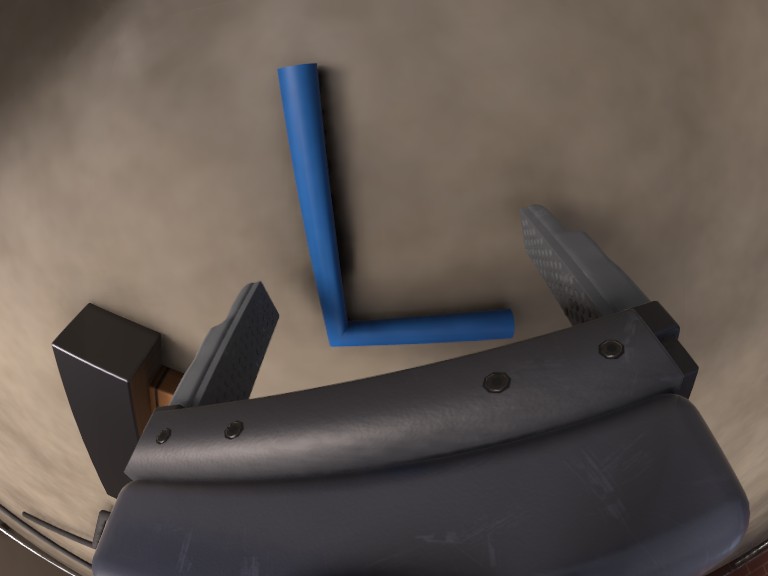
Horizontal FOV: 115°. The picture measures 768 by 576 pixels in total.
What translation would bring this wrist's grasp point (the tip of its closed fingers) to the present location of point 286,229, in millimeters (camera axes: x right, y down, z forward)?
(-49, -18, 20)

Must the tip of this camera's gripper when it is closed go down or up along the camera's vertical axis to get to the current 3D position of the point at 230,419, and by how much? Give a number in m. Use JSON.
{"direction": "down", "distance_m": 0.036}

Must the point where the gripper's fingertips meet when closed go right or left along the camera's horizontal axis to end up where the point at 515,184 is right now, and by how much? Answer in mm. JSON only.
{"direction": "right", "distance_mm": 57}

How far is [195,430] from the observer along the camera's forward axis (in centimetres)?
7.1

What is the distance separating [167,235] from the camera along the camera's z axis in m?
0.177

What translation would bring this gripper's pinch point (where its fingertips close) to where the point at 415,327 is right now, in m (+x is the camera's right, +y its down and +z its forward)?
(0.013, 0.029, 0.033)

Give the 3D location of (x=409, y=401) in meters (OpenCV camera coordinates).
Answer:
(0.004, 0.019, 0.062)

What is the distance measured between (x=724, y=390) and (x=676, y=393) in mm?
338

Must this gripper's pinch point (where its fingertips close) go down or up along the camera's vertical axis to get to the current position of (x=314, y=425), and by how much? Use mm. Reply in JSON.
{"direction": "down", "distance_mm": 34}

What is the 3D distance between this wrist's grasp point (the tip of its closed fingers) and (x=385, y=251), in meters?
0.027

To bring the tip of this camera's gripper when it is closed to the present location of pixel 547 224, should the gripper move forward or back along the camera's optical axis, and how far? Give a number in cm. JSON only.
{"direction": "back", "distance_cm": 3.3}

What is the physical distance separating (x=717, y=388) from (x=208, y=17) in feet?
1.442

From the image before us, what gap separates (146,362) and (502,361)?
211 mm

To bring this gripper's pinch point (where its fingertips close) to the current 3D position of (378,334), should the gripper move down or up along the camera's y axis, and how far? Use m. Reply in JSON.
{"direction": "down", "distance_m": 0.032}

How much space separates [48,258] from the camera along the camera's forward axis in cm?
18.4

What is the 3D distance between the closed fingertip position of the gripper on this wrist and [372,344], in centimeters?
5.3

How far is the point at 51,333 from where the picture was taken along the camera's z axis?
0.718 feet

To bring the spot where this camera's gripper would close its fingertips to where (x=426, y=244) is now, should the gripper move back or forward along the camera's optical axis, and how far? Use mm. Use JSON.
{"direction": "forward", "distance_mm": 23}

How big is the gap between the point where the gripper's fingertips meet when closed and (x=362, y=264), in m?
0.032

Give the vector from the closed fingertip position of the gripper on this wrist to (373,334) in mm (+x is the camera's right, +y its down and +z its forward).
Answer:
(-8, 32, 34)
